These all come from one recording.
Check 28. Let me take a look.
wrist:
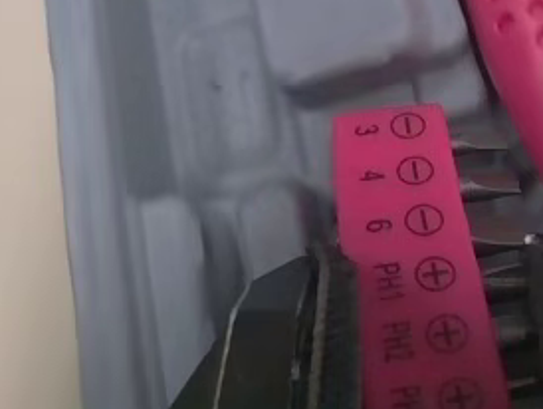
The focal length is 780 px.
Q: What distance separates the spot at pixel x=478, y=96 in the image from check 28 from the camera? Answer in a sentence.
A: That's 10.9 cm.
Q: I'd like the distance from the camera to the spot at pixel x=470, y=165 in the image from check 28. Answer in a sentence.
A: It's roughly 10.6 cm from the lens.
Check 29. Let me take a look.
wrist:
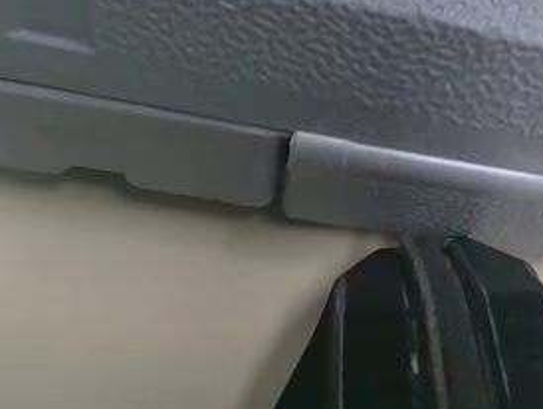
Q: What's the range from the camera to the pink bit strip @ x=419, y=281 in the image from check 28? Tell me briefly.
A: Roughly 9.3 cm from the viewpoint.
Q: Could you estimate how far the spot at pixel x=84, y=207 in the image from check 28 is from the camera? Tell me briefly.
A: Roughly 11.4 cm from the viewpoint.
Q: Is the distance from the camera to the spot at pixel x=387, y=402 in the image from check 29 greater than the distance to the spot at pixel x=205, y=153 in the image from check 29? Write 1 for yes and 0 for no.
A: 0
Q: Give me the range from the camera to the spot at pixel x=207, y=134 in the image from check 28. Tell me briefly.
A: Estimated at 12.5 cm.
